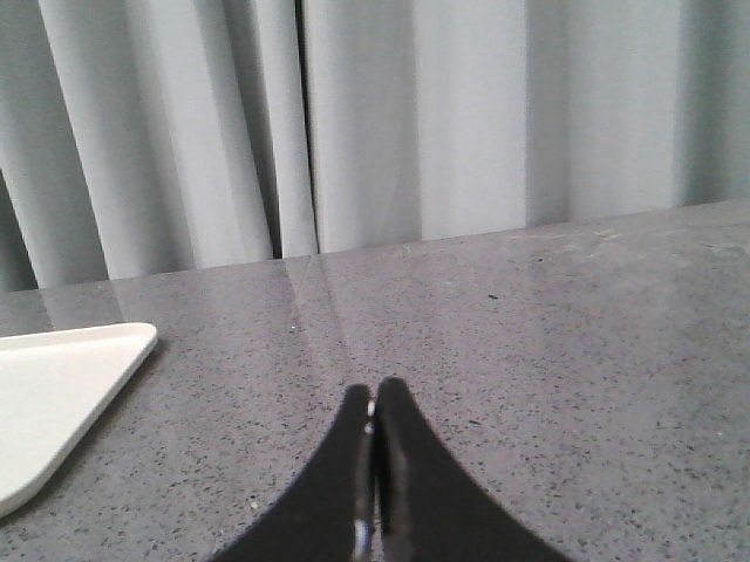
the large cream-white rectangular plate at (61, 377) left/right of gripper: left
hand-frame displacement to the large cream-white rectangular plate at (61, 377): left 0.229 m, down 0.151 m, forward 0.266 m
